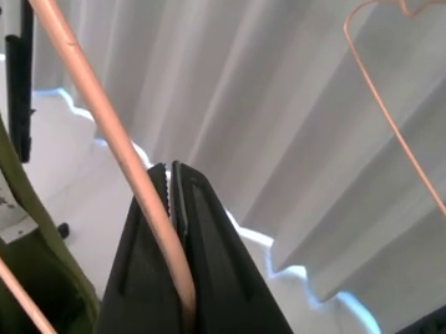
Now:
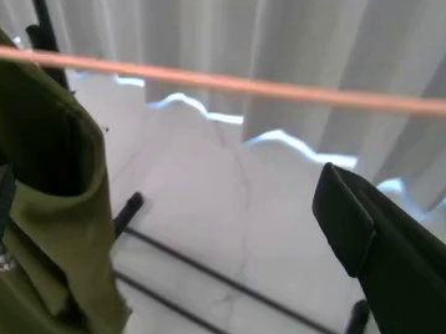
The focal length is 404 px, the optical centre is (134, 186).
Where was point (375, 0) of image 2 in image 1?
[318, 107]
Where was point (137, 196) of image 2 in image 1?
[64, 226]
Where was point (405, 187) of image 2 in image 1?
[308, 276]
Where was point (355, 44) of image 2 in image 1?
[294, 139]
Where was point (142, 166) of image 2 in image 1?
[76, 198]
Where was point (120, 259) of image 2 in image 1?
hidden
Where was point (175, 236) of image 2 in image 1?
[92, 275]
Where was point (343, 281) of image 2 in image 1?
out of view
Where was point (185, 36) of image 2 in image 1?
[147, 87]
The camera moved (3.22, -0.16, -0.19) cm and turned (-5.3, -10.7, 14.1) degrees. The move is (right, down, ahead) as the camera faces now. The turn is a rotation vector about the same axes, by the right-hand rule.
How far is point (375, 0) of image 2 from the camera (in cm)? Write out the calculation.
Same point in image 1: (318, 107)
Lens distortion: too large to triangulate
Depth ≈ 92.4 cm
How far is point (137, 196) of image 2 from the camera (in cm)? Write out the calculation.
Same point in image 1: (64, 226)
Lens distortion: small
Corrected for the turn = (64, 226) rotated by (5.3, 10.7, -14.1) degrees = (147, 195)
Parallax in x = 147 - 137 = 10 px
Pixels from centre = 147 - 134 = 13 px
Depth = (focal length * move right - pixels from centre * move ahead) / parallax = (404 * 3.22 - 13 * (-0.19)) / 10 = (1300.88 - (-2.47)) / 10 = 1303.35 / 10 = 130.3 cm
